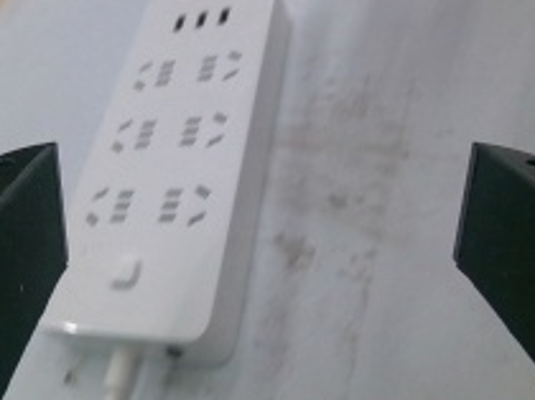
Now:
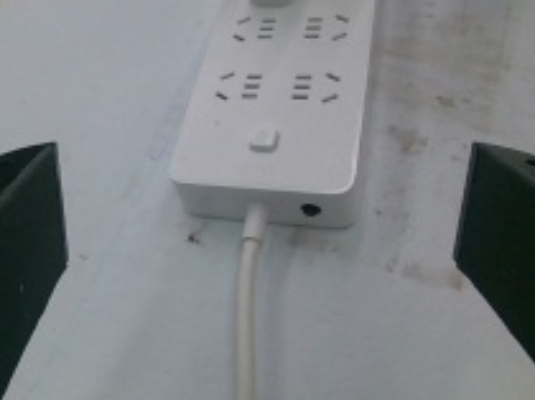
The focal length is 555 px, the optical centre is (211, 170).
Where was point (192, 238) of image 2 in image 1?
[69, 377]
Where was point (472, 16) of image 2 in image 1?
[373, 94]
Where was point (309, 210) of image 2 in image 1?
[172, 353]
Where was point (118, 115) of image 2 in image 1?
hidden
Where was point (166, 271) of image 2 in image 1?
out of view
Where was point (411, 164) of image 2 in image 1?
[295, 281]
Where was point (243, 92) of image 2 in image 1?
[113, 214]
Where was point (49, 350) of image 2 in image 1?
out of view
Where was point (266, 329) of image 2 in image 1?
out of view
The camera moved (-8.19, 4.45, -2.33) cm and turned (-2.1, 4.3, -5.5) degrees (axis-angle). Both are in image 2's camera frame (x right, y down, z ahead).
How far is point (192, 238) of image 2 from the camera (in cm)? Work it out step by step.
In image 1: (69, 377)
Lens distortion: small
With the camera's turn undone = (69, 377) rotated by (2.1, -4.3, 5.5) degrees = (7, 342)
Shift in x = 7 − 192 = -185 px
Pixels from centre = 7 − 211 = -204 px
Depth = (focal length × move right − pixels from centre × move ahead) / shift = (555 × (-8.19) − (-204) × (-2.33)) / (-185) = (-4545.45 − 475.32) / (-185) = -5020.77 / (-185) = 27.1 cm
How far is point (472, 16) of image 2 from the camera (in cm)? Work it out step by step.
In image 1: (373, 94)
Lens distortion: small
With the camera's turn undone = (373, 94) rotated by (2.1, -4.3, 5.5) degrees = (337, 89)
Shift in x = 337 − 472 = -135 px
Pixels from centre = 337 − 211 = 126 px
Depth = (focal length × move right − pixels from centre × move ahead) / shift = (555 × (-8.19) − 126 × (-2.33)) / (-135) = (-4545.45 − (-293.58)) / (-135) = -4251.87 / (-135) = 31.5 cm
